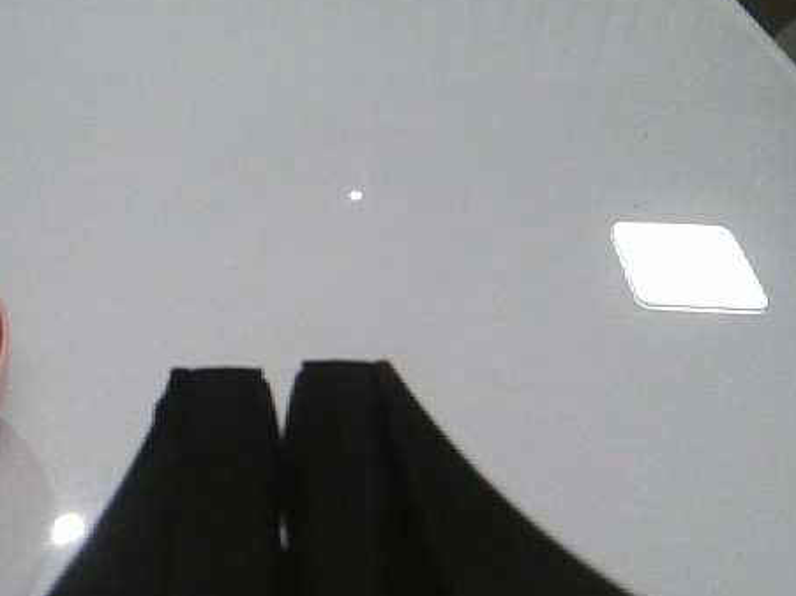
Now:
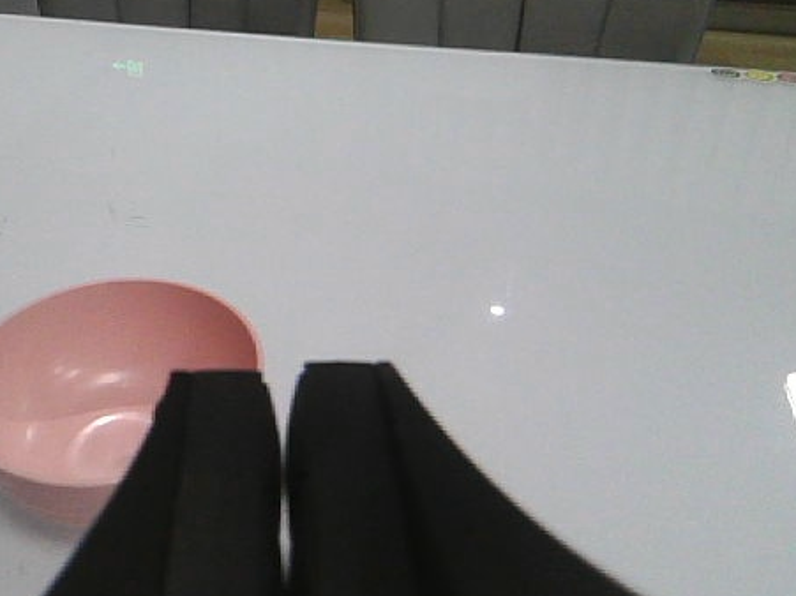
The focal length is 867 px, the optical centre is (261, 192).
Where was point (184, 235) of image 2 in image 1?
[14, 173]
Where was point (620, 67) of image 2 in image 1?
out of view
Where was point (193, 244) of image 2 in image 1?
[25, 181]
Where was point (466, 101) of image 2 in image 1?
[293, 4]
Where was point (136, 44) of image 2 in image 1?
out of view
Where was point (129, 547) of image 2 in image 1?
on the gripper
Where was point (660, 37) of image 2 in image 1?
out of view
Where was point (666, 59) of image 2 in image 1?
out of view
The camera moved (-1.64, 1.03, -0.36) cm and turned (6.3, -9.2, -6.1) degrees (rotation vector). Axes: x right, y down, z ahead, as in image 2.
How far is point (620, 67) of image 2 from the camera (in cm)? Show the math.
Match in image 1: out of view, so can't triangulate
Estimated depth ≈ 83.2 cm
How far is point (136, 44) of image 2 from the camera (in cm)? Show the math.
Match in image 1: out of view, so can't triangulate
Estimated depth ≈ 91.1 cm
